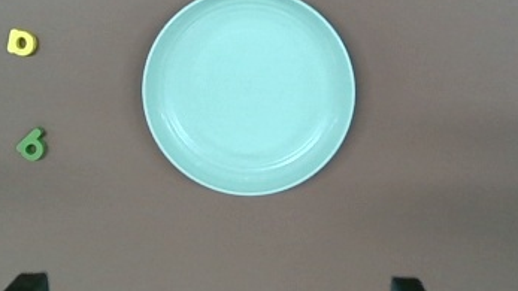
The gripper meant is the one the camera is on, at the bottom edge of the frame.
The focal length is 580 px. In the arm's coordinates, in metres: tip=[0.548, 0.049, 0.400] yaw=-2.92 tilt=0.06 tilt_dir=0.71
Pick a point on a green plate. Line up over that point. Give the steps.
Green plate: at (248, 91)
Where the gripper would land: (270, 82)
Offset right in the picture ≈ -0.021 m
Offset up in the picture ≈ -0.009 m
Picture right, in the arm's axes = (cos(yaw), sin(yaw)) = (cos(-2.92), sin(-2.92)) = (-0.976, -0.220)
Picture up, in the arm's axes = (-sin(yaw), cos(yaw)) = (0.220, -0.976)
Move = offset right × picture right + offset up × picture up = -0.021 × (-0.976, -0.220) + (-0.009) × (0.220, -0.976) = (0.019, 0.013) m
Target = tip + move = (0.548, 0.049) + (0.019, 0.013) = (0.567, 0.062) m
Distance to move = √(0.019² + 0.013²) = 0.023 m
Already lined up (within 0.02 m)? 0.023 ≥ 0.02, so no
